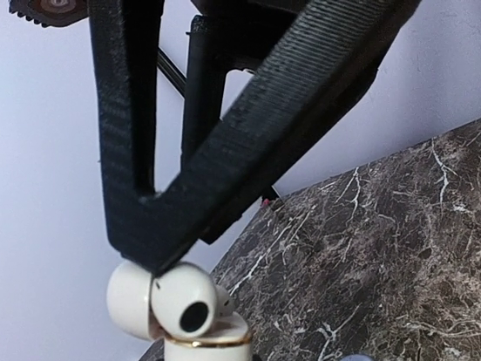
how wide the white earbud located at 184,298 is? Give it in centimeters.
=> 1.4 cm
